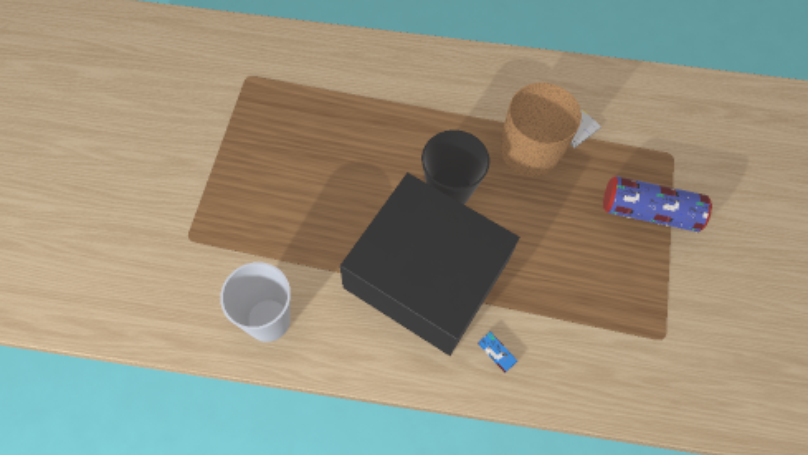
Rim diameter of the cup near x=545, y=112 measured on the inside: 3.8 in
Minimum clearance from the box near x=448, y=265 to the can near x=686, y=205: 6.1 in
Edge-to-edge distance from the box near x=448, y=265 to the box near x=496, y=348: 0.8 in
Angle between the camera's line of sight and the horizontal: 66 deg
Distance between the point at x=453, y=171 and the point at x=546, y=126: 6.3 in
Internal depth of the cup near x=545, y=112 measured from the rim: 4.0 in
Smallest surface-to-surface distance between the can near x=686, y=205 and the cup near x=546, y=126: 2.9 in
